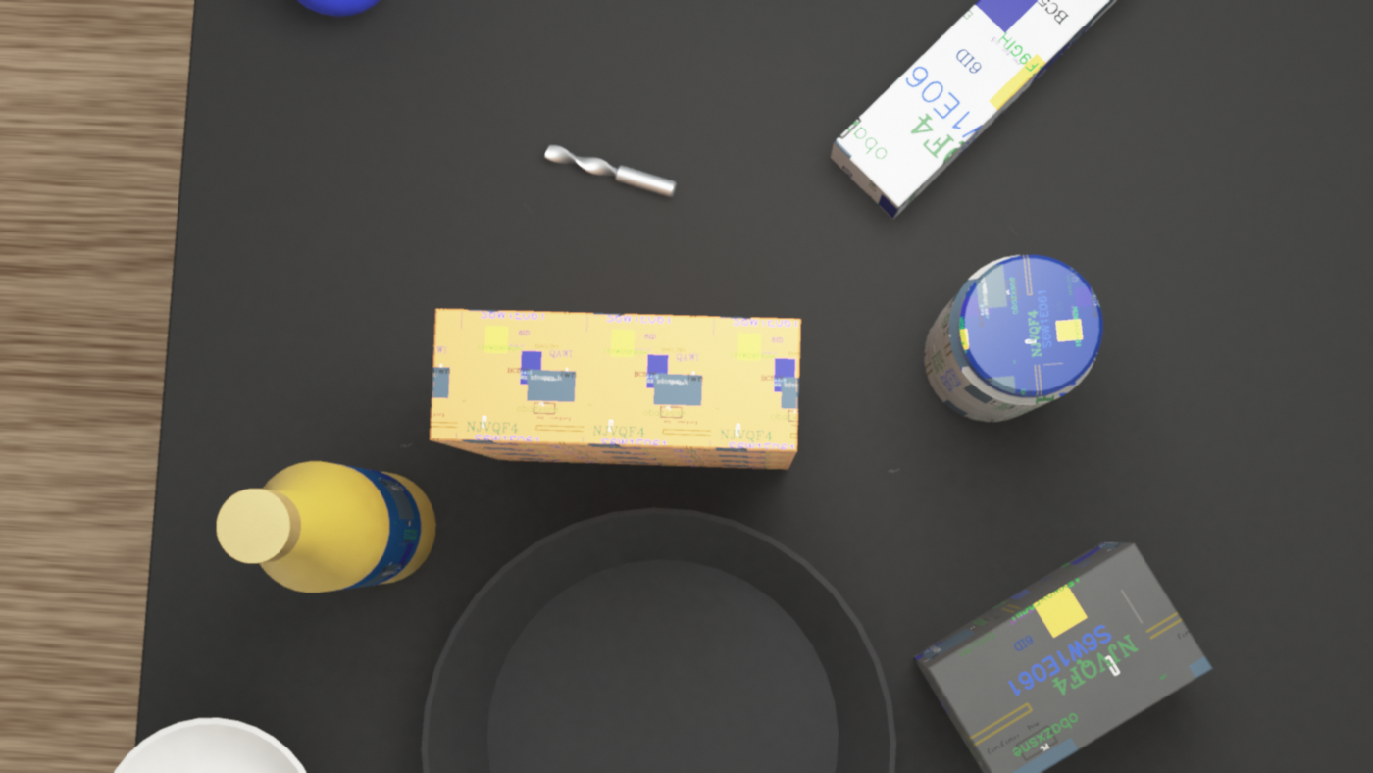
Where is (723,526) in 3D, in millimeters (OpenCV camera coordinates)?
(19, 71, 857)

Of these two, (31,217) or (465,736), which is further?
(31,217)

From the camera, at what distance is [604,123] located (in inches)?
36.30

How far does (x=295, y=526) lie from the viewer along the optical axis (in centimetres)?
68.6

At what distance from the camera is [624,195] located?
918 mm

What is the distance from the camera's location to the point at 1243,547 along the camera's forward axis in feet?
2.912

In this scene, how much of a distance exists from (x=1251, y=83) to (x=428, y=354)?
18.51 inches

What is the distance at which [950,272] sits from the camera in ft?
2.975

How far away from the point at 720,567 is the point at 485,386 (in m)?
0.229

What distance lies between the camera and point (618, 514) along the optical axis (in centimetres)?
85.8

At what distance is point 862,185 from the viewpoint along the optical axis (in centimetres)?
90.5

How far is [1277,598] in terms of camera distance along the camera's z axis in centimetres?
88.5

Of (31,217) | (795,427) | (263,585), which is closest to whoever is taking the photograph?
(795,427)

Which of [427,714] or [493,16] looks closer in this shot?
[427,714]

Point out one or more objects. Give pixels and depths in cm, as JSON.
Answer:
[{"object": "box", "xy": [1062, 661], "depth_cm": 80.8}]

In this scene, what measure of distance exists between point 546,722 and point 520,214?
274mm

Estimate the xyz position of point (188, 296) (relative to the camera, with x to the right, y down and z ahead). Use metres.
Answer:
(-0.274, -0.049, 0.923)

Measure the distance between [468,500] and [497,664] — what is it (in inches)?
3.51
